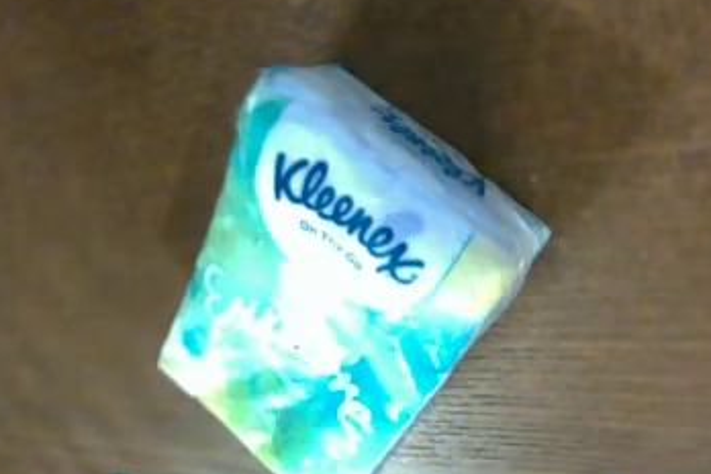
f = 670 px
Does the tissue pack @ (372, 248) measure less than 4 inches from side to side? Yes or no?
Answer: Yes
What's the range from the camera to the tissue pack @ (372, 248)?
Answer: Roughly 0.108 metres from the viewpoint.
